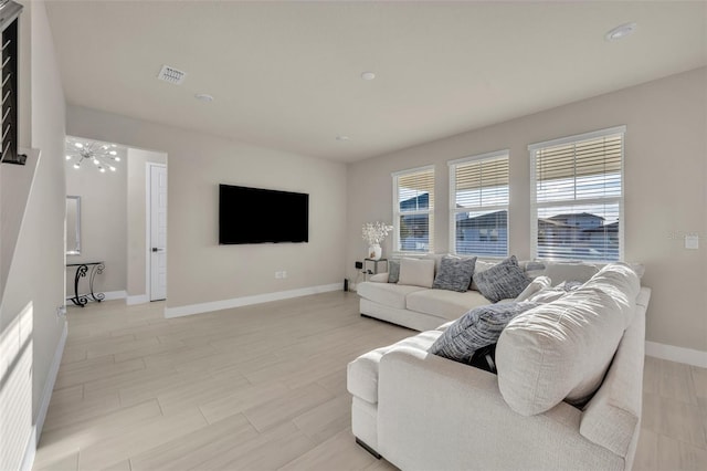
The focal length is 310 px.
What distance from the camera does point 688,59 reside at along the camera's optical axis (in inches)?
105

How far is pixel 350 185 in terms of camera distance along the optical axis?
644cm

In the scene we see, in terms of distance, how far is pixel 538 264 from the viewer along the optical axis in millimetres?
3365

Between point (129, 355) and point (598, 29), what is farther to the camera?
point (129, 355)

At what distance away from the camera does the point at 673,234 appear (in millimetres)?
2939

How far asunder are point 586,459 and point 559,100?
3686 mm

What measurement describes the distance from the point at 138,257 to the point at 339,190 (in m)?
3.78

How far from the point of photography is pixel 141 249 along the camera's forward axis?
5359 mm

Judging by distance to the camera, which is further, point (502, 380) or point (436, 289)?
point (436, 289)

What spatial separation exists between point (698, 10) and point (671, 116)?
1.18 meters

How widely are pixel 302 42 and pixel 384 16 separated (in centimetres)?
68

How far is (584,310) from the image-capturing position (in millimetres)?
1157

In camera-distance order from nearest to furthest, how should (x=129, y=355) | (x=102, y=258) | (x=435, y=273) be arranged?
1. (x=129, y=355)
2. (x=435, y=273)
3. (x=102, y=258)

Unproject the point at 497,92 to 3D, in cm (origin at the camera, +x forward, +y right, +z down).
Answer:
(325, 150, -149)

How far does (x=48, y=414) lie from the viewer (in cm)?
202

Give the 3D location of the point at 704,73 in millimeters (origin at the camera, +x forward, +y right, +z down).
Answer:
(2793, 3143, -1450)

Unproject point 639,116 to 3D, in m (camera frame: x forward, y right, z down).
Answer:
(3.13, 2.87, -1.19)

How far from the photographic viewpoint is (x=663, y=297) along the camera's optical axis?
298cm

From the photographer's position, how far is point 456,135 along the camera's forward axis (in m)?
4.63

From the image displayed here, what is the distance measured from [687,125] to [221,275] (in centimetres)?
571

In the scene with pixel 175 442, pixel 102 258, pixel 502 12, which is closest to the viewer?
pixel 175 442

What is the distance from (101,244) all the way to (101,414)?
14.9ft

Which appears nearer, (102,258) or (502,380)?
(502,380)
